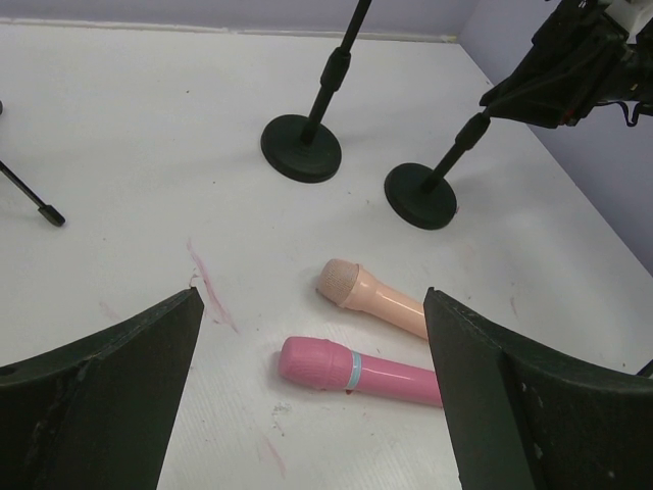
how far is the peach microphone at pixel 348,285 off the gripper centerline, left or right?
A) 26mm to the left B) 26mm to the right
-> B) 26mm to the right
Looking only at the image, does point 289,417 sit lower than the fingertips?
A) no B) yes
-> B) yes
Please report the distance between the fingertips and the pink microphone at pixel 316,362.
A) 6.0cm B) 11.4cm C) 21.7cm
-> C) 21.7cm
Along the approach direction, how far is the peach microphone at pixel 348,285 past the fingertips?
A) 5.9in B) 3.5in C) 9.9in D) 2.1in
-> A) 5.9in
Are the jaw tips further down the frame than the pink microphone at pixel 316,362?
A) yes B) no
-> B) no
